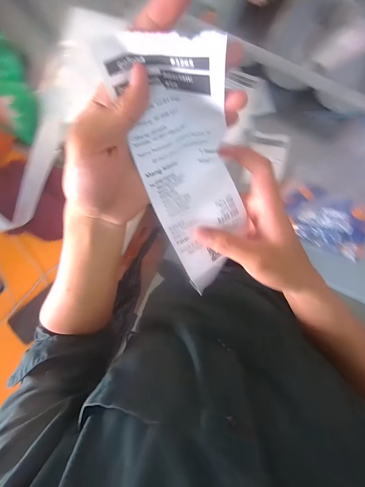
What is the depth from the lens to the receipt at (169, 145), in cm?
19.1
